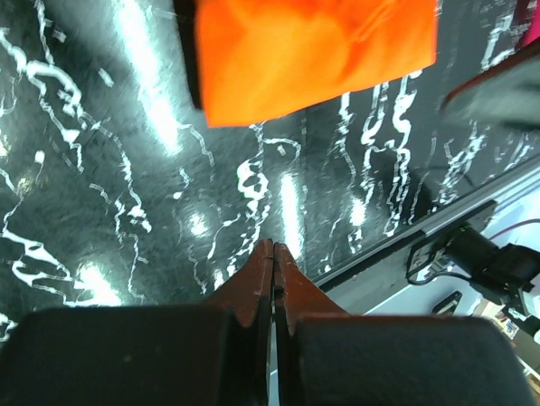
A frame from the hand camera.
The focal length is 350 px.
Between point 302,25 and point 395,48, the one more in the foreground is point 302,25.
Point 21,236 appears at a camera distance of 8.8 inches.
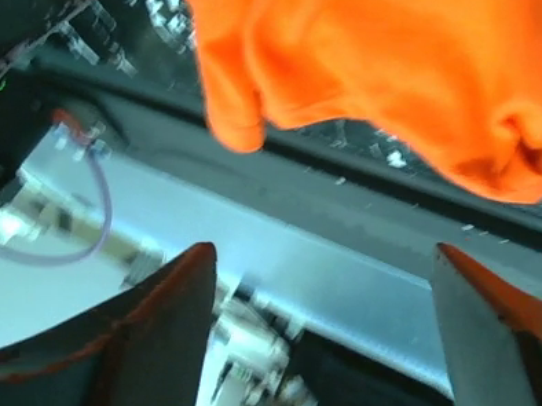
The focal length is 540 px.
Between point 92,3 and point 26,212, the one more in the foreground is point 92,3.
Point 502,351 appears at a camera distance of 3.3 inches.
